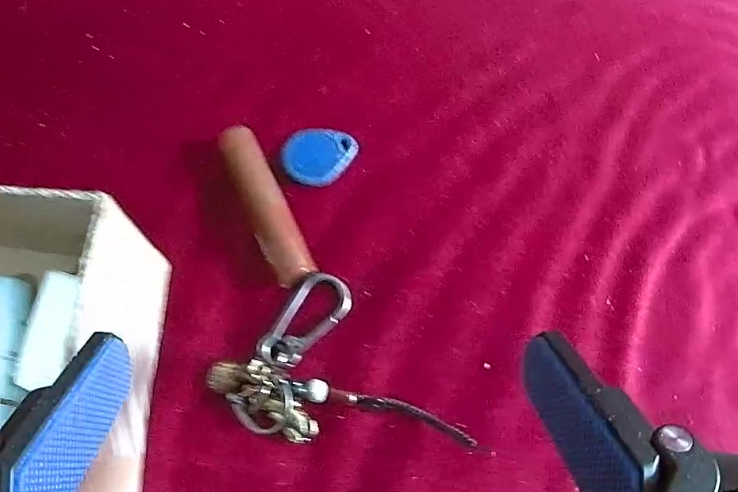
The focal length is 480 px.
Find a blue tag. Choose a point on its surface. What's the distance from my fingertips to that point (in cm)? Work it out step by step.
Where the fingertips would meet: at (337, 327), depth ≈ 12.9 cm
Blue tag: at (314, 155), depth ≈ 22.0 cm
Ahead = object depth - fingertip depth = 22.0 - 12.9 = 9.1 cm
Right of the fingertips ≈ -1.0 cm
Down from the fingertips ≈ -5.4 cm
Distance = sqrt(ahead^2 + right^2 + down^2) = sqrt(9.1^2 + (-1.0)^2 + (-5.4)^2) = 10.6 cm
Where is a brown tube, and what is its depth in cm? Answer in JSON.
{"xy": [274, 227], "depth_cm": 19.7}
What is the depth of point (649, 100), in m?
0.237
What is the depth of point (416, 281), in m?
0.201
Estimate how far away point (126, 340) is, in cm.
15.9
